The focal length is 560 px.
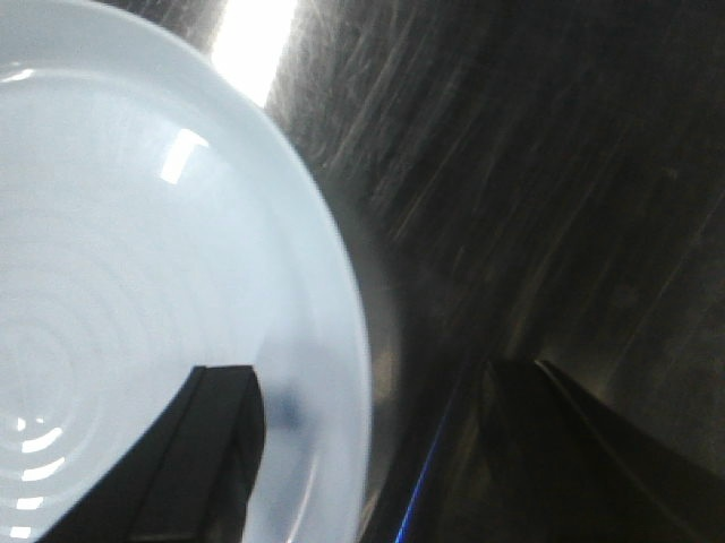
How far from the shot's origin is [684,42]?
13.8 centimetres

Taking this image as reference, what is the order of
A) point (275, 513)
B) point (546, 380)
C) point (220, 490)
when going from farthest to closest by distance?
point (275, 513) → point (546, 380) → point (220, 490)

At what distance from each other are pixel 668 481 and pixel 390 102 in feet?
0.34

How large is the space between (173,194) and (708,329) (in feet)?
0.45

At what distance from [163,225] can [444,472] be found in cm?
9.6

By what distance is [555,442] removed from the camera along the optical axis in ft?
0.30

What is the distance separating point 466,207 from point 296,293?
0.05 m

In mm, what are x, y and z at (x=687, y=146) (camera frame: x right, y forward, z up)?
(76, 134, 24)

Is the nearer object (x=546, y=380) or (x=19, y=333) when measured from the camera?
(x=546, y=380)

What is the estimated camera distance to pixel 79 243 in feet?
0.52

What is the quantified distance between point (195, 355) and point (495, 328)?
76 millimetres

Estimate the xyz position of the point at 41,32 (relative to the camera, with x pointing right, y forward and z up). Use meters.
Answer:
(-0.086, 0.151, 0.058)

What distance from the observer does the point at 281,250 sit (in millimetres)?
144

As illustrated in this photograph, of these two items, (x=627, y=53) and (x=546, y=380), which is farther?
(x=627, y=53)

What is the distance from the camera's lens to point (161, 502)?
0.242 ft

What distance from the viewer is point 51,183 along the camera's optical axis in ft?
0.52

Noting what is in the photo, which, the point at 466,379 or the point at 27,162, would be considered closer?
the point at 466,379

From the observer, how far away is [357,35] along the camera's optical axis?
151 millimetres

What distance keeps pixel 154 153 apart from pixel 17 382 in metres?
0.07

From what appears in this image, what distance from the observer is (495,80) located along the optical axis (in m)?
0.14

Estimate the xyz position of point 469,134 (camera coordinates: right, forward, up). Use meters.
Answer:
(0.027, 0.144, 0.030)

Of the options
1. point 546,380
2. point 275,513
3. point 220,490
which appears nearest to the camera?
point 220,490

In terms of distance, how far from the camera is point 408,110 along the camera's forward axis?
0.476 feet
